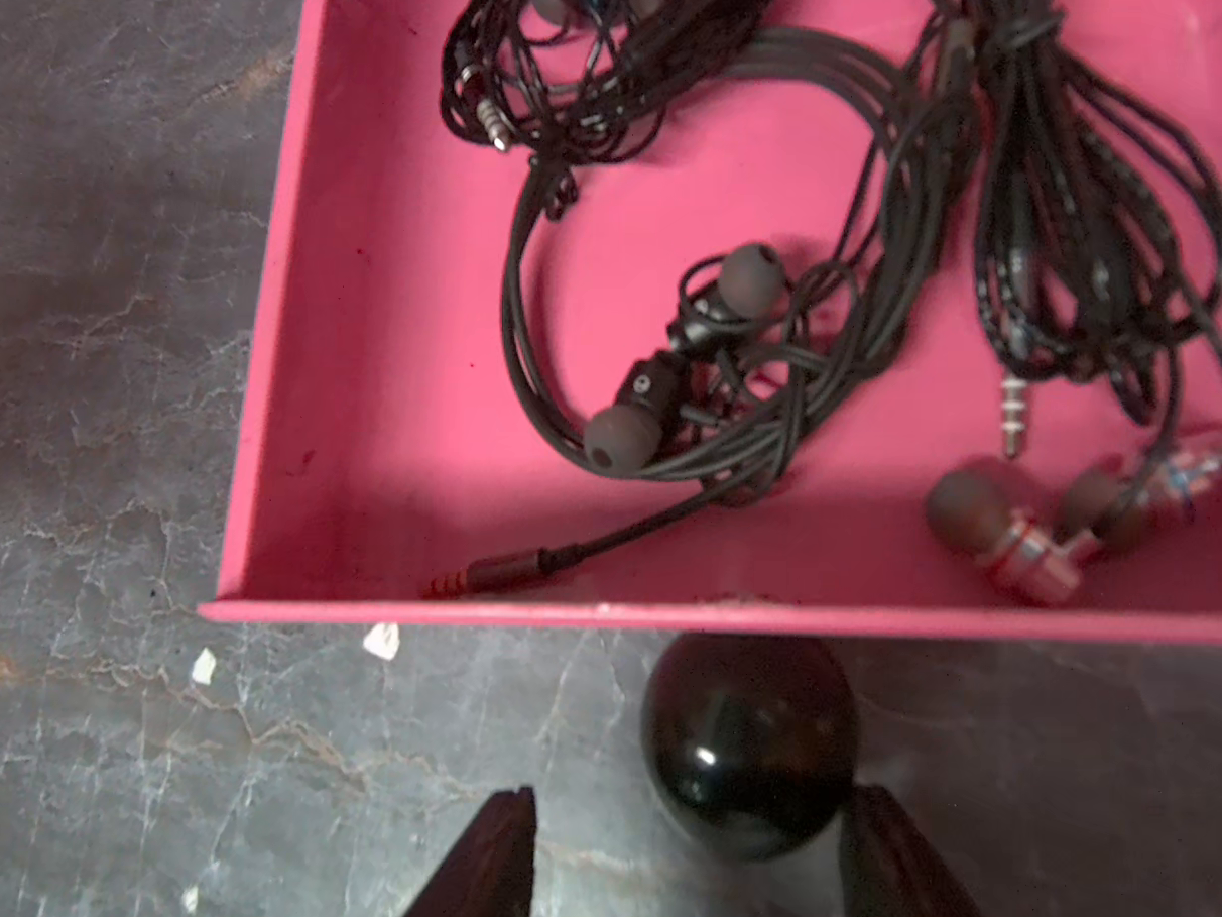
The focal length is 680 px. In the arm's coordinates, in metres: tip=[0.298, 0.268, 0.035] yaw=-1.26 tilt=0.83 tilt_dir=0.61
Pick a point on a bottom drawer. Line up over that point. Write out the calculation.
Bottom drawer: at (393, 321)
Going straight down, the gripper lands at: (679, 830)
Error right in the picture ≈ -0.065 m
Error up in the picture ≈ 0.086 m
Picture right, in the arm's axes = (cos(yaw), sin(yaw)) = (cos(-1.26), sin(-1.26)) = (0.306, -0.952)
Picture up, in the arm's axes = (-sin(yaw), cos(yaw)) = (0.952, 0.306)
Move = error right * picture right + error up * picture up = -0.065 * (0.306, -0.952) + 0.086 * (0.952, 0.306) = (0.062, 0.088) m
Goal = tip + move = (0.298, 0.268) + (0.062, 0.088) = (0.360, 0.356) m
Length of the move = sqrt(0.062^2 + 0.088^2) = 0.108 m
Already lined up (within 0.02 m)? 0.108 >= 0.02, so no
